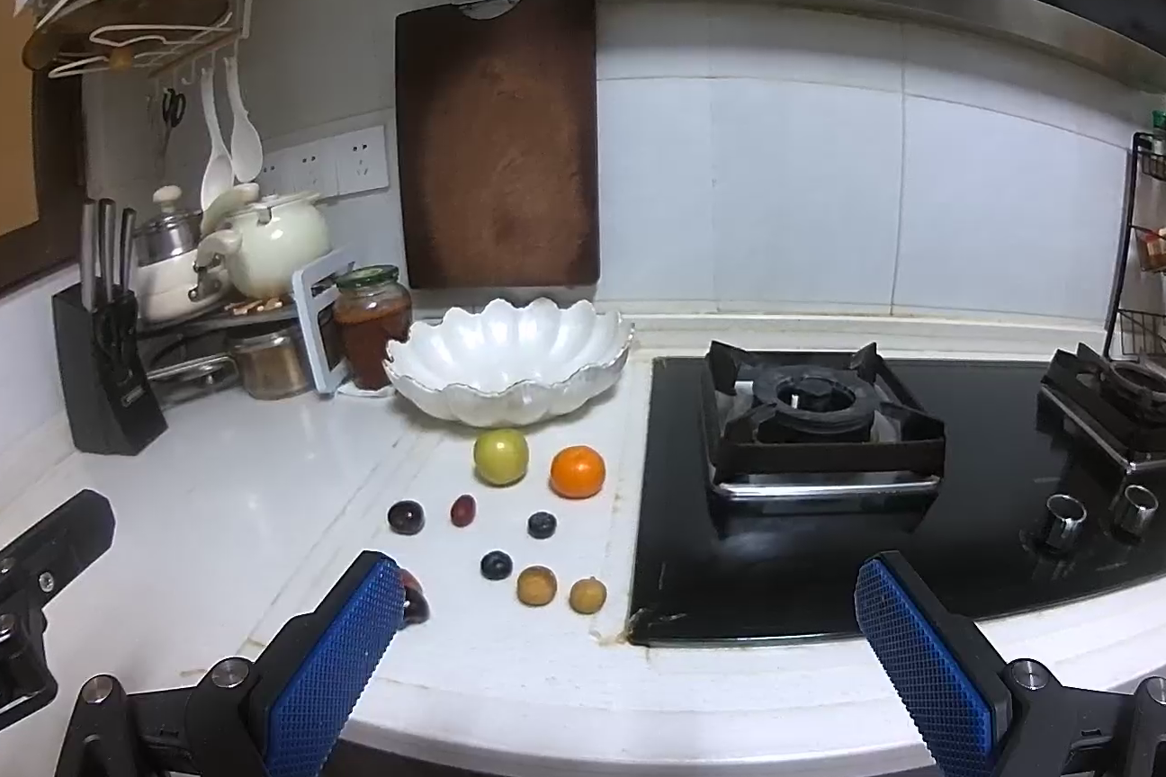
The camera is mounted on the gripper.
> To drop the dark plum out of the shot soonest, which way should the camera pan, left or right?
right
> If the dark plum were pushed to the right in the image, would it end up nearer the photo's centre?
yes
